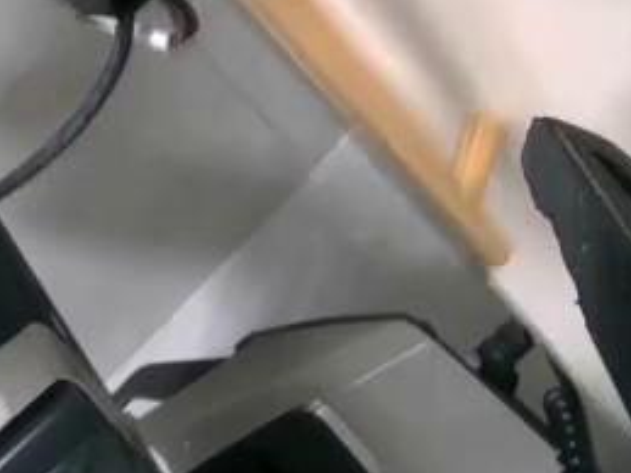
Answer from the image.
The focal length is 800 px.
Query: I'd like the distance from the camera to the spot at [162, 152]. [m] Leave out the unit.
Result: 0.877
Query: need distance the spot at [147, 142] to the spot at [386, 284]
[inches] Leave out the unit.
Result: 11.8
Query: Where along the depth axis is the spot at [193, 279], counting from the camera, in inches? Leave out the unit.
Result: 40.6
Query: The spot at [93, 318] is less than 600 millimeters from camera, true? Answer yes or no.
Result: no
